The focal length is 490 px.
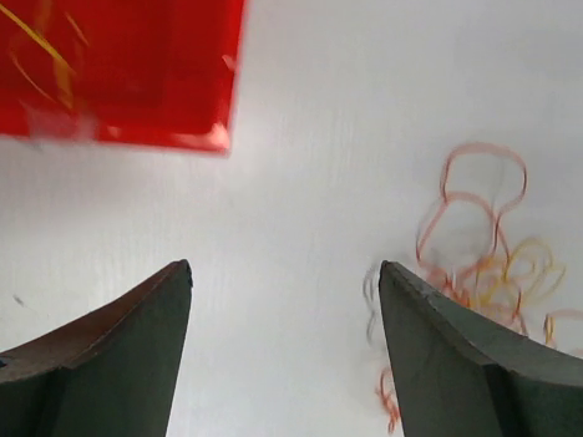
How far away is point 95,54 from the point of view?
0.801ft

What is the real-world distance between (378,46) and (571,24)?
20.2 centimetres

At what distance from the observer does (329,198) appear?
0.34 metres

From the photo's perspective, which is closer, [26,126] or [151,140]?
[26,126]

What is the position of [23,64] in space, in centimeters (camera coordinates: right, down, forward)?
(-12.9, -7.4, 23.1)

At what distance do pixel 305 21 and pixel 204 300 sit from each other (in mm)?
186

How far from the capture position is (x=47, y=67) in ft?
0.78

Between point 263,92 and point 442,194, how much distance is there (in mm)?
177

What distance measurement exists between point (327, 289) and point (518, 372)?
0.974 ft

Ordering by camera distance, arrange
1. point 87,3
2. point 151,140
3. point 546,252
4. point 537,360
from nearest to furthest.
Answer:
point 537,360 → point 151,140 → point 87,3 → point 546,252

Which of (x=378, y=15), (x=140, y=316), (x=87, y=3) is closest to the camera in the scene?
(x=140, y=316)

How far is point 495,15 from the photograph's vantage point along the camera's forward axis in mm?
366

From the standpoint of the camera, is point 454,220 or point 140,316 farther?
point 454,220

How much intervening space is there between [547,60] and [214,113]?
324 millimetres

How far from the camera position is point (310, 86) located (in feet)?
1.02

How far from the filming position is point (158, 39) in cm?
25.6

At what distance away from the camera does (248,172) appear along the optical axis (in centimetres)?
30.7

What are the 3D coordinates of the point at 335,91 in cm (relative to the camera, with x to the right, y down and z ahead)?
(2.9, -8.3, 32.0)

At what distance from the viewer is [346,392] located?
40.4cm

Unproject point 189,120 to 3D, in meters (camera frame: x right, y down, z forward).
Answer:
(-0.044, -0.043, 0.213)

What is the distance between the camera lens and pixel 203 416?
34.3 centimetres

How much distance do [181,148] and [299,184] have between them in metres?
0.13

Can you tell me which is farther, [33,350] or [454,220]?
[454,220]
